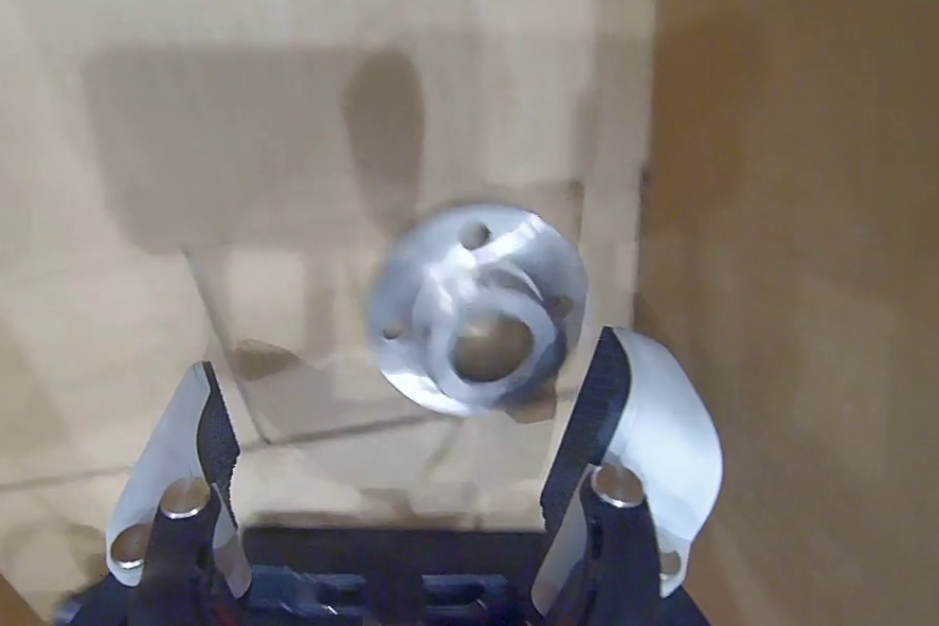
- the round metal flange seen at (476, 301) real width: 0.055 m
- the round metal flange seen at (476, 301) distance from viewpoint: 0.126 m
